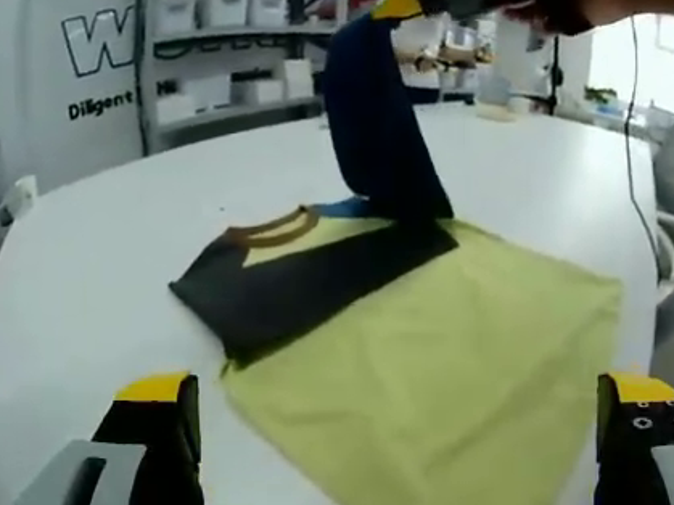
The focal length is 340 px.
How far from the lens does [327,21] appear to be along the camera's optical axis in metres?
2.472

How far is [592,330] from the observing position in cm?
25.3

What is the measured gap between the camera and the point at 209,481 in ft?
0.575

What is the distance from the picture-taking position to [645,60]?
9.409ft

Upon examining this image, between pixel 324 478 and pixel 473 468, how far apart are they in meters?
0.093

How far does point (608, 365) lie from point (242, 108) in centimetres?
237.8

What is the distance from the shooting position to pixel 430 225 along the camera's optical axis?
443 mm

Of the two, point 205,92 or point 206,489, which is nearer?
point 206,489

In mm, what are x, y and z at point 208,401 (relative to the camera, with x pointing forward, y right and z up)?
(232, -103, -113)

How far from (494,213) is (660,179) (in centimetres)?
89.3

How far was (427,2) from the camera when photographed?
0.225 meters

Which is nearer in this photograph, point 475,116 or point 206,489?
point 206,489

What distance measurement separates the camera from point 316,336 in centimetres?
28.9

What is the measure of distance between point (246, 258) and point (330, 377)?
0.200 metres

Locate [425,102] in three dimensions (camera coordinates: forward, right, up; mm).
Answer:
(1684, 460, 817)

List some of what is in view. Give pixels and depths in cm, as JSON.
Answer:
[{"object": "yellow template", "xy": [446, 381], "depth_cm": 23.6}, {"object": "garment", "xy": [301, 287], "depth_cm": 34.5}]

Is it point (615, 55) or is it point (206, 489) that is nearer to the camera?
point (206, 489)

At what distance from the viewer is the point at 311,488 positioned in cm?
17.5
